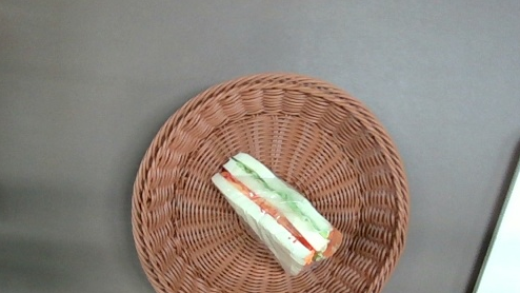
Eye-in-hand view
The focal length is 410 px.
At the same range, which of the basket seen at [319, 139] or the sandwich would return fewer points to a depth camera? the sandwich
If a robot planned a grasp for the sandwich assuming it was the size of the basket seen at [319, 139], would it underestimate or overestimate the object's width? overestimate
